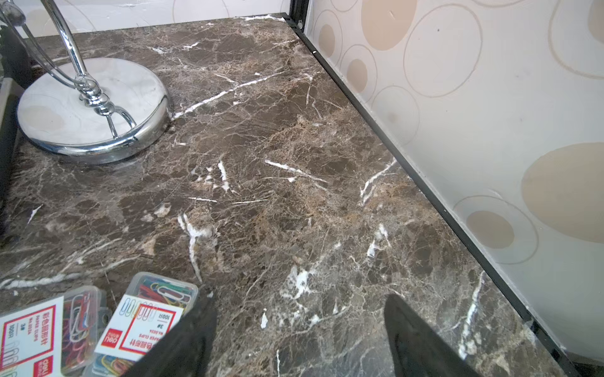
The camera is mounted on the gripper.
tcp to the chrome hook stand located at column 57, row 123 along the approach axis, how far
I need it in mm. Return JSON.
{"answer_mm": 162}

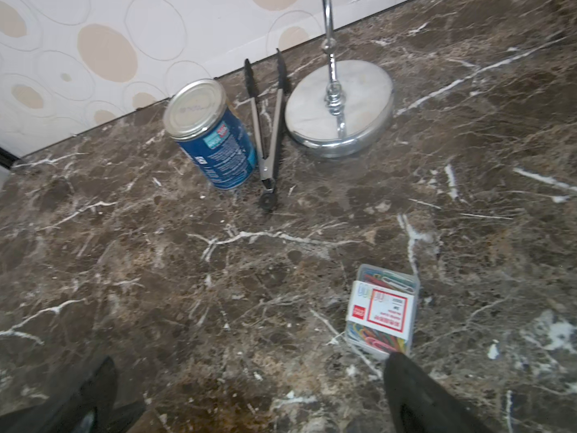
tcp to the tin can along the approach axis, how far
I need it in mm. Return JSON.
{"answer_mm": 253}

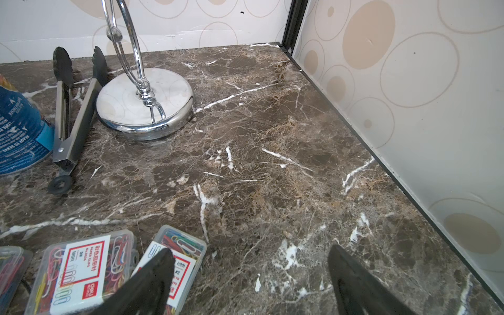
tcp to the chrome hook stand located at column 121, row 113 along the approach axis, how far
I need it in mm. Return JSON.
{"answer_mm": 193}

